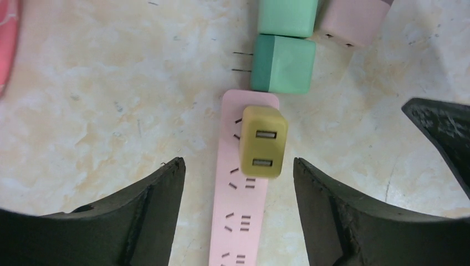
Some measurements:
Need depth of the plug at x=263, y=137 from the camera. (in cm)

Looks like 14.4 cm.

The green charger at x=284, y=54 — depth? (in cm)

17.4 cm.

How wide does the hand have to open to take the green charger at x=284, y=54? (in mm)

About 44 mm across.

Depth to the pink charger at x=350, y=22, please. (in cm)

It's 16.9 cm away.

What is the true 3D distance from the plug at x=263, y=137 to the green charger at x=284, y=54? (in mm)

It comes to 70 mm.

